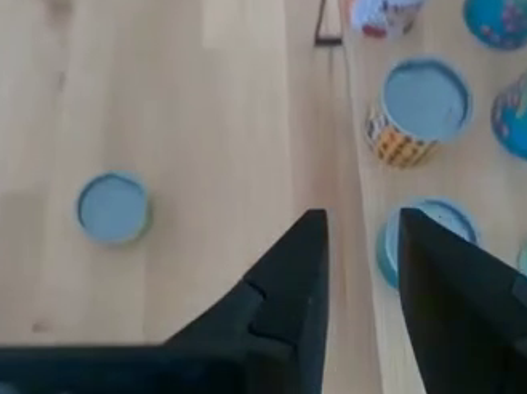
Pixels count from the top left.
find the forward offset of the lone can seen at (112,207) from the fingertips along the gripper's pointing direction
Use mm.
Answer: 330 mm.
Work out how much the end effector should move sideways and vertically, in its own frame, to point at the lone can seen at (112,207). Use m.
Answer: 0.193 m left, 0.167 m down.
